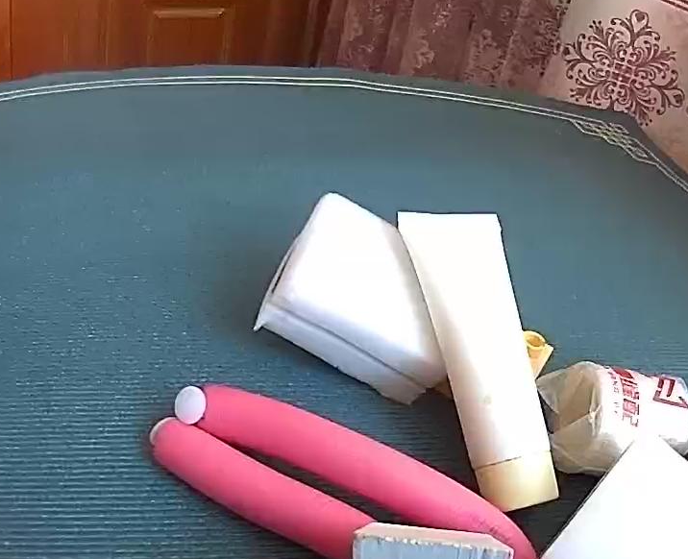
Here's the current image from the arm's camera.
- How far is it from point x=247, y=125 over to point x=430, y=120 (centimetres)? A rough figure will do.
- 14cm
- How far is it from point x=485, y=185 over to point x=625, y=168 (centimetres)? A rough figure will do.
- 17cm
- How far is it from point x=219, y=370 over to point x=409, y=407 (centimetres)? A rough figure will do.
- 7cm
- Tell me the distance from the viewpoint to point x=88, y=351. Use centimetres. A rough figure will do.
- 20cm
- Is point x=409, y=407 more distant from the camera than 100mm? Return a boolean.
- True
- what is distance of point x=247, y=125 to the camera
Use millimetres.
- 374mm
